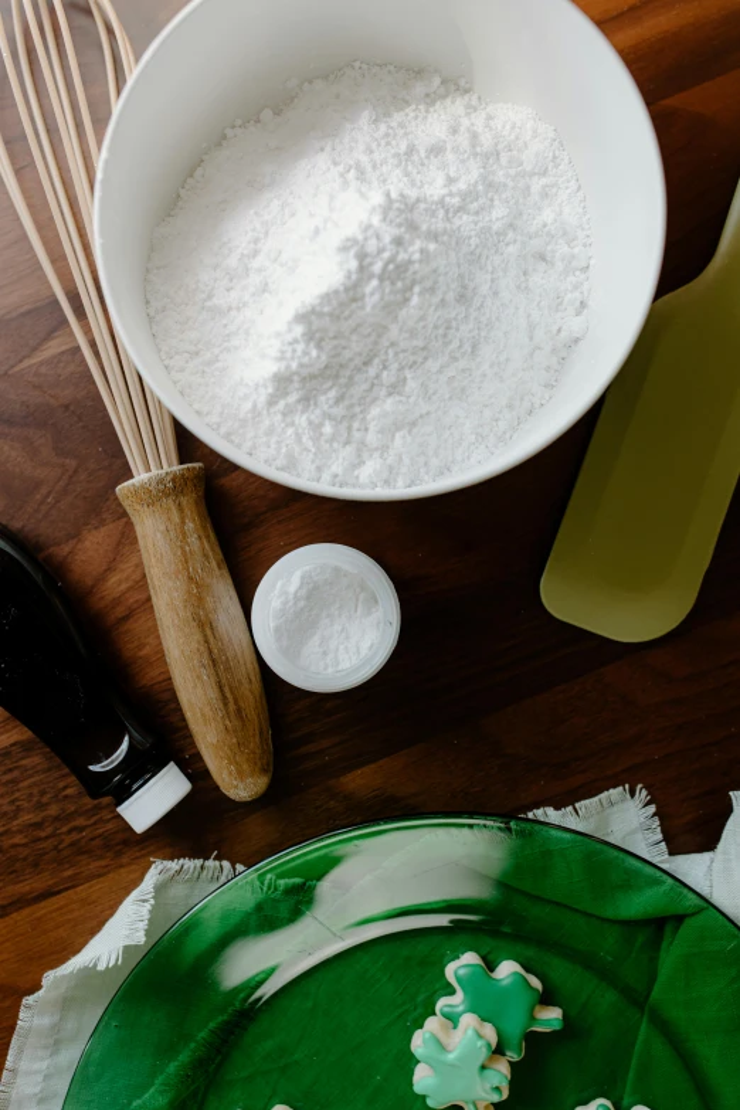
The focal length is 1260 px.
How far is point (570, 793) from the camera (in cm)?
43.6
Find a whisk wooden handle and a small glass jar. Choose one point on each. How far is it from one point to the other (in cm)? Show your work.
Whisk wooden handle: at (202, 628), depth ≈ 40.6 cm
Small glass jar: at (348, 564), depth ≈ 41.6 cm
Difference across the image ≈ 5.1 cm
Depth difference = 41.6 − 40.6 = 1.0 cm
Total distance = √(difference across the image² + depth difference²) = √(5.1² + 1.0²) = 5.2 cm
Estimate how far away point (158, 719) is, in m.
0.433
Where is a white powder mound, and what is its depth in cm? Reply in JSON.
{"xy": [376, 279], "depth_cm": 34.8}
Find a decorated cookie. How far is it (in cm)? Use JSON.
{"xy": [499, 1001], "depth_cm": 41.6}
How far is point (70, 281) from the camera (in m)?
0.421
